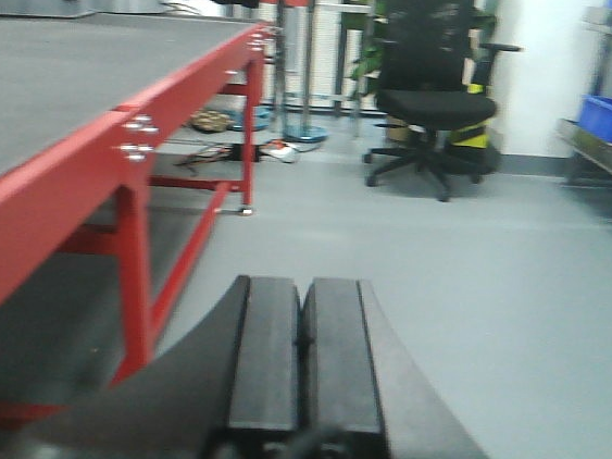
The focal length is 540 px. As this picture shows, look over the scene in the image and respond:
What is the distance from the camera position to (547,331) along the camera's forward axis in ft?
5.442

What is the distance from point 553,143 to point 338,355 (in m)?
3.114

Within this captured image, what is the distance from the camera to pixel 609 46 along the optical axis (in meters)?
2.565

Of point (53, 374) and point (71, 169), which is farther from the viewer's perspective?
point (53, 374)

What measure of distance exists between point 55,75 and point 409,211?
1705 millimetres

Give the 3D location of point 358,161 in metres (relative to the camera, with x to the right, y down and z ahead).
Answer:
(0.299, -0.391, 3.060)

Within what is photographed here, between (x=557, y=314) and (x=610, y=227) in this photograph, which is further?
(x=610, y=227)

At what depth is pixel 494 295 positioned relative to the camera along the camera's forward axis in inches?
71.85

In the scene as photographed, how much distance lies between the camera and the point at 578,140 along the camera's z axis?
8.213ft

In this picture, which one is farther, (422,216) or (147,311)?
(422,216)

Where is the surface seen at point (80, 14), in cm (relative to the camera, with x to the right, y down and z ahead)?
(-93.9, -89.7, 218.3)

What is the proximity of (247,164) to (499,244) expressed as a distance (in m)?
1.070

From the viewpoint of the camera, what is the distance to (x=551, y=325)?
1690 millimetres

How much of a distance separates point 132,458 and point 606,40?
303.2 cm

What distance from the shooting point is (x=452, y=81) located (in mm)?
2800

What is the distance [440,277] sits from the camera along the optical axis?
75.34 inches

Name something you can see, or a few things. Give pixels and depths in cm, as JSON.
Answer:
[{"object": "red-framed table", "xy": [87, 147], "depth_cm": 68.3}]

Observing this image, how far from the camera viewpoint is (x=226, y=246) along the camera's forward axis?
6.753 ft
